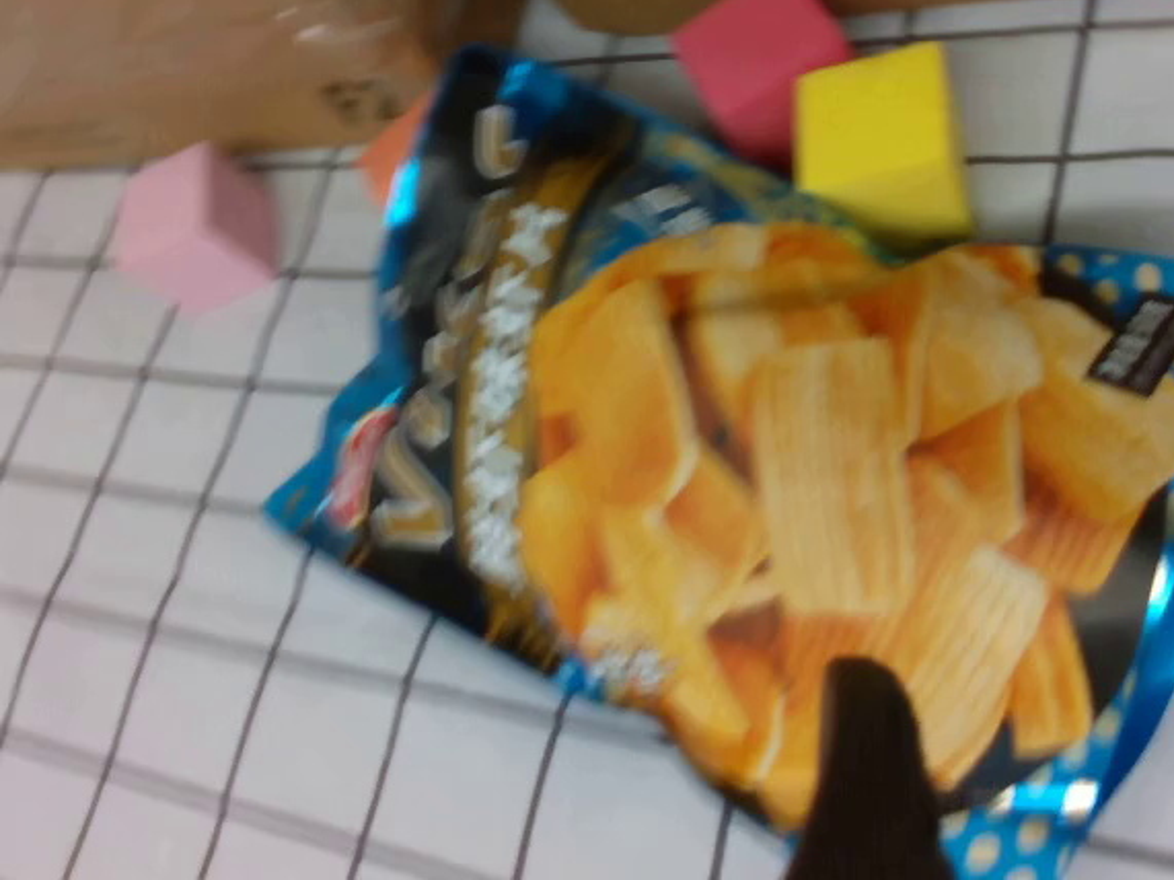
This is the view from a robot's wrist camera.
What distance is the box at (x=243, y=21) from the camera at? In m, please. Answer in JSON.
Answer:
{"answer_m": 0.341}
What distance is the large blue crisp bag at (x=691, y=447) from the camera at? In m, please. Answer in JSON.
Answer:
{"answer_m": 0.260}
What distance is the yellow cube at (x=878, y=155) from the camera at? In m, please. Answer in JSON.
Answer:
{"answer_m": 0.289}
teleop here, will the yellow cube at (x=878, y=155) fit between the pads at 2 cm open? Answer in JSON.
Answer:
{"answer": false}
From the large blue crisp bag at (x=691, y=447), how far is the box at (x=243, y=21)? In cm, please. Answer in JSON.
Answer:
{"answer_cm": 18.4}
